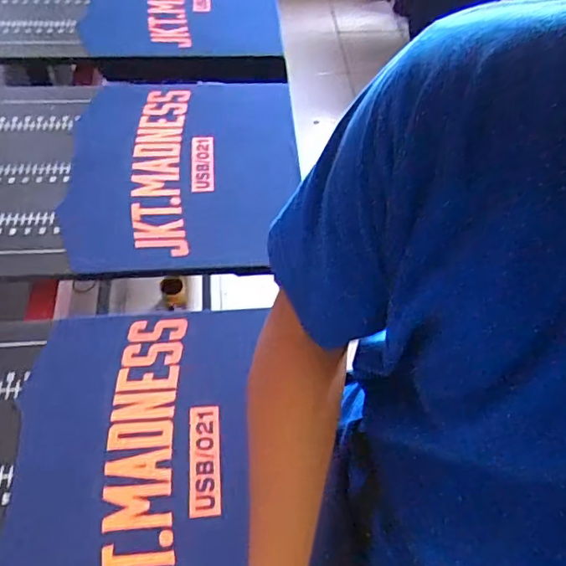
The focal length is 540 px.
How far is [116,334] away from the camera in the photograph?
0.687 metres

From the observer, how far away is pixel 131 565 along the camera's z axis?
0.546 m

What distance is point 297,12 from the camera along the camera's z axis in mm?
2351

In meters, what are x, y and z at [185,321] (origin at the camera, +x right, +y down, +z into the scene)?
(-0.127, 0.050, 0.701)

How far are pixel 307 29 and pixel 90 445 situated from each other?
2.292m

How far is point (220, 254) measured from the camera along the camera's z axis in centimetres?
76.7

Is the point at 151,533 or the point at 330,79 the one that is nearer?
the point at 151,533

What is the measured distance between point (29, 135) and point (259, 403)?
2.335 feet

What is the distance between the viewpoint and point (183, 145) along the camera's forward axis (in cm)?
89.6

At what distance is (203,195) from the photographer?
0.836 m

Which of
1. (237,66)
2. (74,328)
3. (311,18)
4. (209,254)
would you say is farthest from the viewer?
(311,18)

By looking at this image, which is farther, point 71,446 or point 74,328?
point 74,328

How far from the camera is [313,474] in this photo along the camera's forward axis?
429 mm

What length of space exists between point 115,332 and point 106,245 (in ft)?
0.468

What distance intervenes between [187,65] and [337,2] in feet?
5.815

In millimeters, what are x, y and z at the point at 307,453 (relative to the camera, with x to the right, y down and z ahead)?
(20, 135, 427)

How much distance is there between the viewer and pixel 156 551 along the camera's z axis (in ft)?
1.819

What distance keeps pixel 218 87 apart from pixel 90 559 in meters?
0.773

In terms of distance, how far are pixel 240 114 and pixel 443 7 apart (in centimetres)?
148.6

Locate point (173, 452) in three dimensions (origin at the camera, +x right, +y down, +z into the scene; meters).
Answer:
(-0.124, 0.192, 0.610)

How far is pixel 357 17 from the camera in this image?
8.741 ft

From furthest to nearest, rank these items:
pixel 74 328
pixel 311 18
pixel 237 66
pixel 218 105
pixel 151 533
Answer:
1. pixel 311 18
2. pixel 237 66
3. pixel 218 105
4. pixel 74 328
5. pixel 151 533

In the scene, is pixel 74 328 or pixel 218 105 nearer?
pixel 74 328
